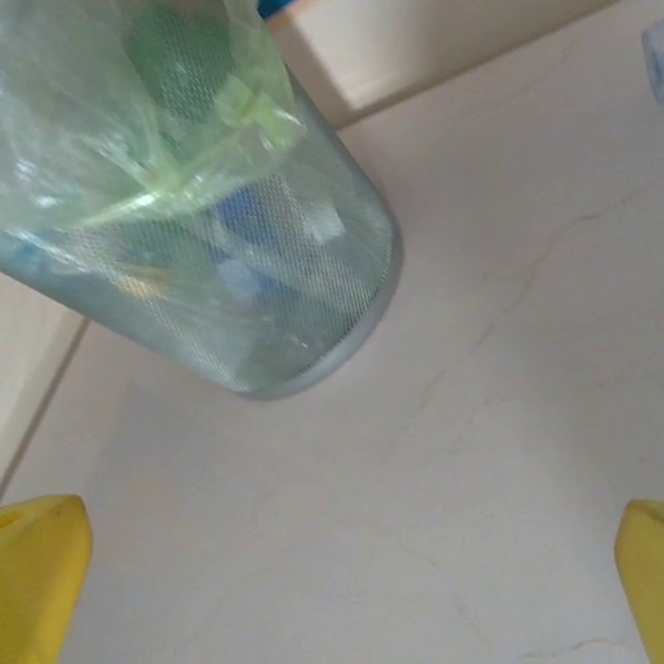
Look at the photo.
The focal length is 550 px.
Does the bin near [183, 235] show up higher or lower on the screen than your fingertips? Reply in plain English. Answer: The bin near [183, 235] is higher in the photo.
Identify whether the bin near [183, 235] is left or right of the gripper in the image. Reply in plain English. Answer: To line up with the bin near [183, 235], the gripper must shift left.
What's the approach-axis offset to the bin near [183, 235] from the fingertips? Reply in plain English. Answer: Along where the gripper points, the separation between its tips and the bin near [183, 235] is 226 millimetres.
